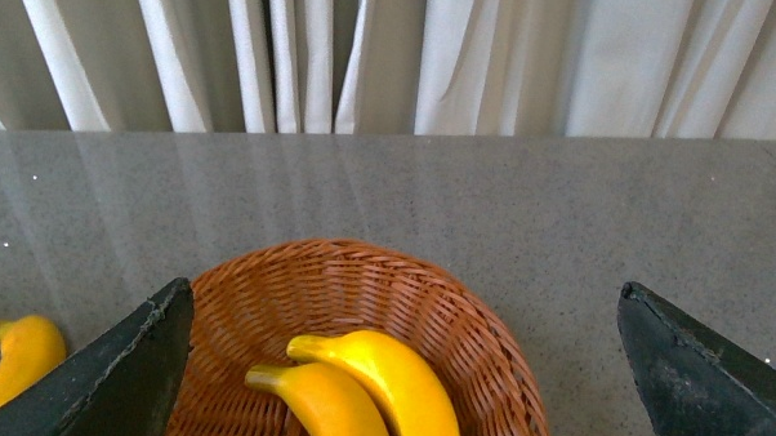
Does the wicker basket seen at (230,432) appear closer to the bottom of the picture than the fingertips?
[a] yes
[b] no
[a]
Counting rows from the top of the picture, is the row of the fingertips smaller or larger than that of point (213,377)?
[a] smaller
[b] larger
[a]
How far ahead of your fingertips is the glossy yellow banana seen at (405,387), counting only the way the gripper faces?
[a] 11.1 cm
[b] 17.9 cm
[a]
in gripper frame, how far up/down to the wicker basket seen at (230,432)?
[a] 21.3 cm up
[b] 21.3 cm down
[b]
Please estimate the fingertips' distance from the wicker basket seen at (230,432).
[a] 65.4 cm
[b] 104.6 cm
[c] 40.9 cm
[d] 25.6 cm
[d]
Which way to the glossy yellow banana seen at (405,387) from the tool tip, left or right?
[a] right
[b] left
[a]
